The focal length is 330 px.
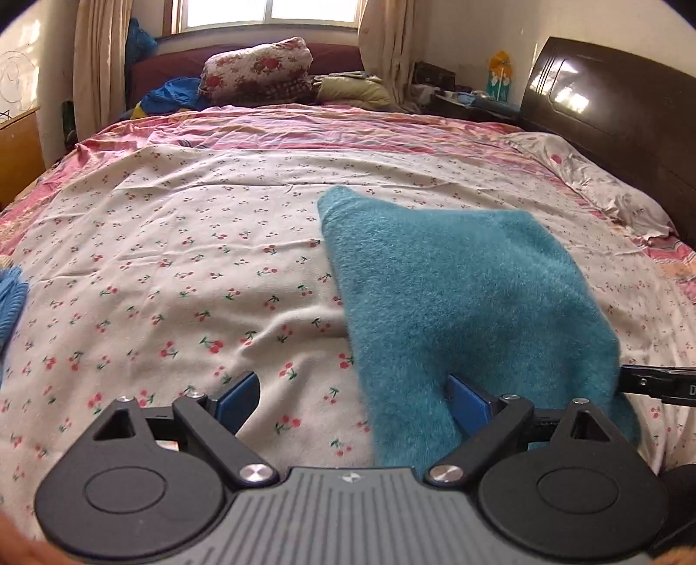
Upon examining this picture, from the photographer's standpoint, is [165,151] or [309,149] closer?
[165,151]

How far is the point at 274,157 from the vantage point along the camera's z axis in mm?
549

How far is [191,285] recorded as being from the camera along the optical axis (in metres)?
0.256

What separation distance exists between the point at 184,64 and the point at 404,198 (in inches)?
78.68

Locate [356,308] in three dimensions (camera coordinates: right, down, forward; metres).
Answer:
(0.004, 0.004, 0.200)

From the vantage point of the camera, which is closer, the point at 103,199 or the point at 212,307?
the point at 212,307

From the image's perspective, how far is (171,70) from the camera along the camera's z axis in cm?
142.2

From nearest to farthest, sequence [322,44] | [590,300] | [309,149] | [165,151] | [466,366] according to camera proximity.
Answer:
[466,366], [590,300], [165,151], [309,149], [322,44]

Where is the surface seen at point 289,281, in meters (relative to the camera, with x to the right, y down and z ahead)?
(-0.054, -0.018, 0.281)

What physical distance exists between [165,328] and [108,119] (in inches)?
86.52

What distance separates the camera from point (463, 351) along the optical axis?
0.163 meters

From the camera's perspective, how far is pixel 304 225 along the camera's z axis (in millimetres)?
361

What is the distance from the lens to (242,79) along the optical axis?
1268mm

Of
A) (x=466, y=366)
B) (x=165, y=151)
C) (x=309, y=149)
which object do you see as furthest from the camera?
(x=309, y=149)

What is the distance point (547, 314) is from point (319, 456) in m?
0.174

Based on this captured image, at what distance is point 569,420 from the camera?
7.4 cm

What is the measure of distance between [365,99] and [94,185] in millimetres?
1436

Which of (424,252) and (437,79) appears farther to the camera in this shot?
(437,79)

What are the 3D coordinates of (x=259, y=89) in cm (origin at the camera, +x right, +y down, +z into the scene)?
(-46.0, -107.4, 133.2)

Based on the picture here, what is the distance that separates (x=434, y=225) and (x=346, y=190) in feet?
0.391

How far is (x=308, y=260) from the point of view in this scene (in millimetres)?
306

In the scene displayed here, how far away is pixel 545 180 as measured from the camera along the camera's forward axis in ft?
2.458

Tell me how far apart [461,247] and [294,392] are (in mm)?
155
